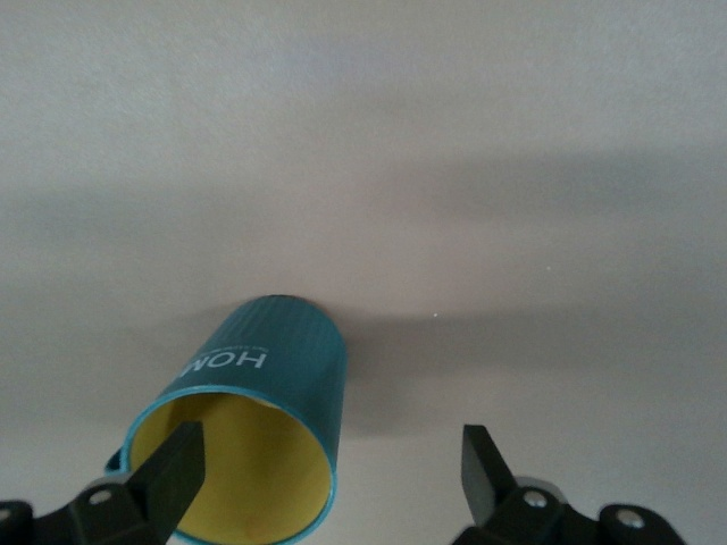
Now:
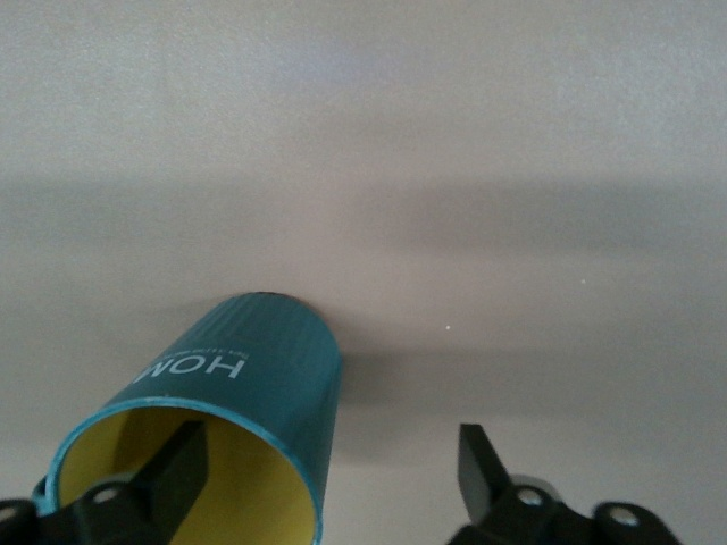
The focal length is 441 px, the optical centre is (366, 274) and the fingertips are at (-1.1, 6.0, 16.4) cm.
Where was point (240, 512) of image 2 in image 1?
[270, 479]
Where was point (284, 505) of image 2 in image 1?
[307, 468]
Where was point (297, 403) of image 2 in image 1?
[311, 385]
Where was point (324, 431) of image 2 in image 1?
[335, 408]
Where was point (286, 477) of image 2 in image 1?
[307, 444]
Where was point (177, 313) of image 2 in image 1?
[202, 318]
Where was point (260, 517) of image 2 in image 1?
[286, 481]
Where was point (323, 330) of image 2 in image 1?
[328, 325]
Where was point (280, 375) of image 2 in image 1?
[295, 364]
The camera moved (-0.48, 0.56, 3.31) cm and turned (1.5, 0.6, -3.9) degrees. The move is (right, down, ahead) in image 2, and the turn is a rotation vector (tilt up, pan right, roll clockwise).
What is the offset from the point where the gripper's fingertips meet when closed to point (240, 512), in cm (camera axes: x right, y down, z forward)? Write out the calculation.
Match in image 1: (270, 479)
Lens distortion: small
Corrected for the turn = (270, 479) rotated by (-1.5, -0.6, 3.9) degrees = (250, 486)
Disparity in y = 486 - 512 = -26 px
Pixels from centre = 486 - 274 = 212 px
Depth = (focal length · move down - pixels from centre · move ahead) / disparity = (441 · 0.56 - 212 · 3.31) / (-26) = (246.96 - 701.72) / (-26) = -454.76 / (-26) = 17.5 cm
Right of the camera ≈ -5.1 cm
Down from the camera ≈ 9.6 cm
Offset = (right, down, depth) - fingertips = (-5.1, 9.6, 17.5) - (-1.1, 6.0, 16.4) = (-4.0, 3.6, 1.1) cm
Would the fingertips close on that exact spot? no
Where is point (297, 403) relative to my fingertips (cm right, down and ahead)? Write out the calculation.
Match in image 1: (311, 385)
Lens distortion: small
Corrected for the turn = (311, 385) rotated by (-1.5, -0.6, 3.9) degrees = (298, 393)
Disparity in y = 393 - 403 = -10 px
Pixels from centre = 393 - 274 = 119 px
Depth = (focal length · move down - pixels from centre · move ahead) / disparity = (441 · 0.56 - 119 · 3.31) / (-10) = (246.96 - 393.89) / (-10) = -146.93 / (-10) = 14.7 cm
Right of the camera = (x - centre x) · depth / focal length = (297 - 366) · 14.7 / 441 = -2.3 cm
Down from the camera = (y - centre y) · depth / focal length = (403 - 274) · 14.7 / 441 = 4.3 cm
Offset = (right, down, depth) - fingertips = (-2.3, 4.3, 14.7) - (-1.1, 6.0, 16.4) = (-1.2, -1.7, -1.7) cm
Would the fingertips close on that exact spot? no
